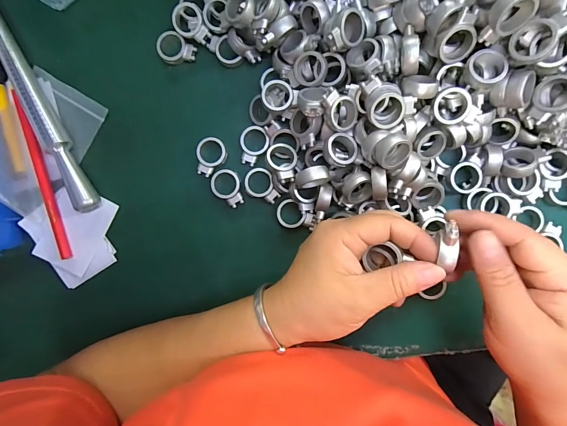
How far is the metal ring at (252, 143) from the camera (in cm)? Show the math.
Edges: (253, 125), (253, 166)
True size across the view ≈ 3.6 cm
Apparent size = 166 − 125 = 41 px
Focal length ≈ 330 px
Depth = focal length × true size / apparent size = 330 × 3.6 / 41 = 29.0 cm
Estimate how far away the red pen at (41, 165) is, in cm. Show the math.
Edges: (15, 91), (65, 260)
True size across the view ≈ 16.0 cm
Apparent size = √((65 − 15)² + (260 − 91)²) = 176 px
Depth = focal length × true size / apparent size = 330 × 16.0 / 176 = 30.0 cm
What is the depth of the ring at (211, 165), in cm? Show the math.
Edges: (208, 136), (207, 177)
True size across the view ≈ 3.6 cm
Apparent size = √((208 − 207)² + (177 − 136)²) = 41 px
Depth = focal length × true size / apparent size = 330 × 3.6 / 41 = 29.0 cm
